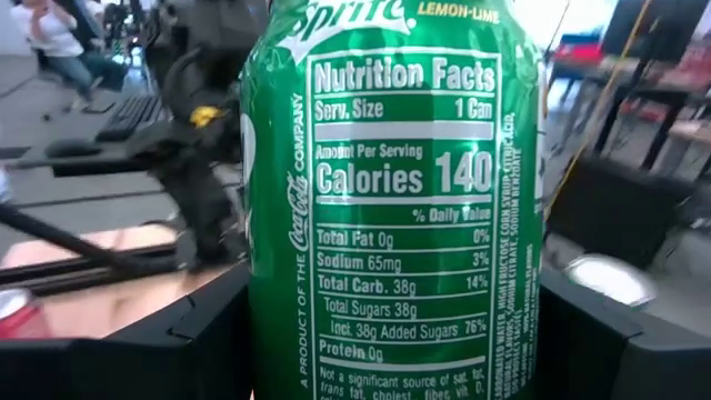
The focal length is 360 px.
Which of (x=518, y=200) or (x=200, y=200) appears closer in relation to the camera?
(x=518, y=200)

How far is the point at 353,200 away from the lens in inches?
2.40

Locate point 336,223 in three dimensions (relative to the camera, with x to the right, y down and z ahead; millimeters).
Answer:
(-3, 4, 62)

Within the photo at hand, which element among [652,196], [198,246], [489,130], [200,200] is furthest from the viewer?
[652,196]

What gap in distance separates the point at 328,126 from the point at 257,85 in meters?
0.019

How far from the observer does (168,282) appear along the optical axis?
0.649 meters

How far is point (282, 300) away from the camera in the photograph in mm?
68

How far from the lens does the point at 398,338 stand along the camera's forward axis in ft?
0.203

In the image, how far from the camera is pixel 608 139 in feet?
9.610

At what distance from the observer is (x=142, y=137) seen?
1.016 feet

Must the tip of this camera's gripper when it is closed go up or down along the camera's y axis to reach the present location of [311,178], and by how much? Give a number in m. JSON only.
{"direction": "up", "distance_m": 0.023}

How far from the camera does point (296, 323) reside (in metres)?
0.067

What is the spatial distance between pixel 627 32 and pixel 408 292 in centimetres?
349.1

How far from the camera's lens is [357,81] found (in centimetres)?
6.0

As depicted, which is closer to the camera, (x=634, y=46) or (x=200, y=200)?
(x=200, y=200)

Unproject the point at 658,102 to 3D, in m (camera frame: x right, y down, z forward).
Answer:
(2.203, -0.711, 2.559)

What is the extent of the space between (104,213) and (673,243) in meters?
3.781

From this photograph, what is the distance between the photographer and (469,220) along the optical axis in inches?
2.44

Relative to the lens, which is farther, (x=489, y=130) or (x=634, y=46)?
(x=634, y=46)

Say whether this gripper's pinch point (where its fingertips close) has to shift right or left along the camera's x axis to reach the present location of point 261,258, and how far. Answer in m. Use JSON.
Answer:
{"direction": "left", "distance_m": 0.028}

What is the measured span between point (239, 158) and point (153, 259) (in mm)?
408

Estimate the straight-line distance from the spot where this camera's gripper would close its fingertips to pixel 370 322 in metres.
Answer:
0.048

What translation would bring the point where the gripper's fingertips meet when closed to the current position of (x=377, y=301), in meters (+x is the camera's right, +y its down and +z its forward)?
(-0.006, -0.001, -0.047)

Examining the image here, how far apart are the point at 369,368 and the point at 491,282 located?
2.6 cm

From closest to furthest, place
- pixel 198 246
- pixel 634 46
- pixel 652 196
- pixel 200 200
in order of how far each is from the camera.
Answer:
1. pixel 200 200
2. pixel 198 246
3. pixel 652 196
4. pixel 634 46

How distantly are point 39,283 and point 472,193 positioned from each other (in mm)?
792

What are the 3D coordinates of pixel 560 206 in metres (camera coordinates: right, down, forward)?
(1.413, 0.029, 2.420)
